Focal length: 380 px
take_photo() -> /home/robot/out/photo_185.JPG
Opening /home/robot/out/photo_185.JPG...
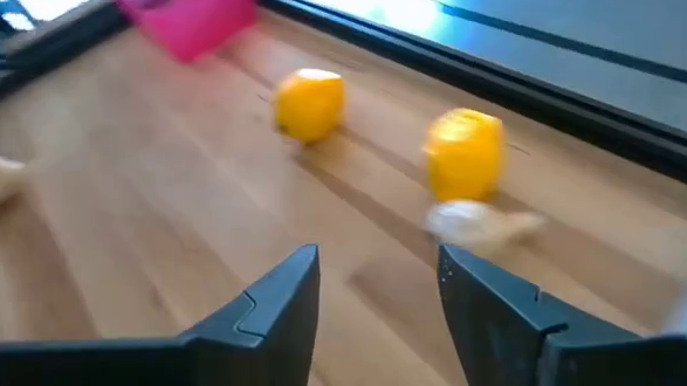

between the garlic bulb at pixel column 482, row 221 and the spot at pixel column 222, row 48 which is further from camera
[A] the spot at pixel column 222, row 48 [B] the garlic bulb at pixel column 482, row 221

A

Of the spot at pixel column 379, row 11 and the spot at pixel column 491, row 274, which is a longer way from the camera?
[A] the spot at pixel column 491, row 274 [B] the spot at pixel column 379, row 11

B

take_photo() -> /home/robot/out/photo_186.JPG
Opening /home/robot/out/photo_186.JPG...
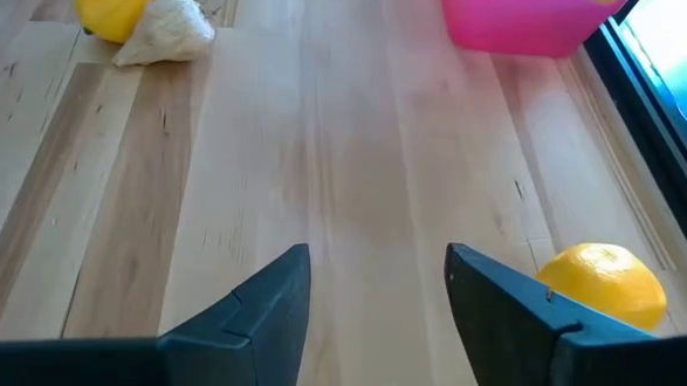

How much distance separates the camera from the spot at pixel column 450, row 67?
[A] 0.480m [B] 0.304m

B

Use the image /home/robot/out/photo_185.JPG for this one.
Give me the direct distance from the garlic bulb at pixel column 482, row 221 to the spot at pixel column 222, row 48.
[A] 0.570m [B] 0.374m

B

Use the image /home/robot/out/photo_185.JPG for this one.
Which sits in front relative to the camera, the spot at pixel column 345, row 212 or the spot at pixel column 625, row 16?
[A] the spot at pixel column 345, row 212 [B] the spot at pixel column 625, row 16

A

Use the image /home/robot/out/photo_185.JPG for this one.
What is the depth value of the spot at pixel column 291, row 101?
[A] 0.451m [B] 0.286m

B

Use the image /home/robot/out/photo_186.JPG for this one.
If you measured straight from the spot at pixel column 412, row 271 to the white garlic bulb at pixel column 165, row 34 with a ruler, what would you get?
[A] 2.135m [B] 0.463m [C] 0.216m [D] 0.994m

C

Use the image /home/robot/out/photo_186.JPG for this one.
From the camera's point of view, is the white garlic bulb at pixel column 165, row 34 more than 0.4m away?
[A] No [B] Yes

A

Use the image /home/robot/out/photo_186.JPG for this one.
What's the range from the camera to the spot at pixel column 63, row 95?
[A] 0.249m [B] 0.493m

A

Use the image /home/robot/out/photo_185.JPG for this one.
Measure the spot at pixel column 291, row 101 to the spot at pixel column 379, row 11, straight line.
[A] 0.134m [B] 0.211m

B

